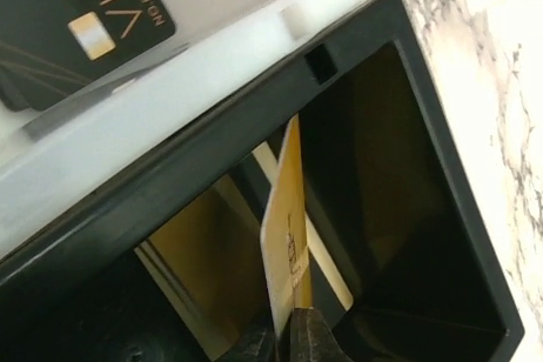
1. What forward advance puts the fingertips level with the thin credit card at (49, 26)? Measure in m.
roughly 0.056 m
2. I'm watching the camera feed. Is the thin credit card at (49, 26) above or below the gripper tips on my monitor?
above
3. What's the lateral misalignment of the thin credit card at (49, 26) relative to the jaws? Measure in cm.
6.4 cm left
